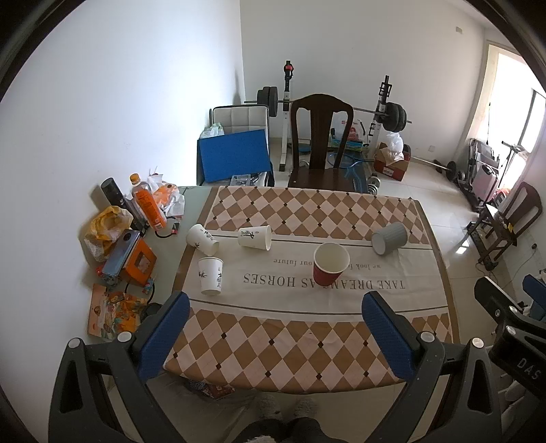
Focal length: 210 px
Q1. Compare the surface at (196, 69) with the surface at (313, 290): which one is closer to the camera?
A1. The surface at (313, 290)

Q2. quick check: the surface at (209, 239) or the surface at (249, 205) closer to cam?
A2. The surface at (209, 239)

Q3. Hey, which is nearer the camera, the surface at (318, 132) or the surface at (385, 121)?
A3. The surface at (318, 132)

Q4. The surface at (167, 255) and the surface at (249, 205): distance (cm)? A rough figure will do.
A4. 35 cm

Q5. From this vantage point, how far off is the surface at (167, 255) (cm)? A rough figure will do.
A5. 63 cm

